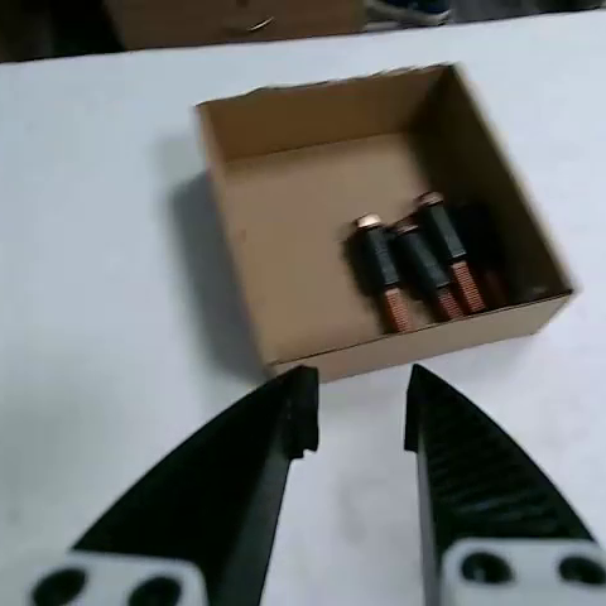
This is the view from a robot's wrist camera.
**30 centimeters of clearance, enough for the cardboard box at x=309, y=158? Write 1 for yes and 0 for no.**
1

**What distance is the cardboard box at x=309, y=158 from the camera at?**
36.2 centimeters

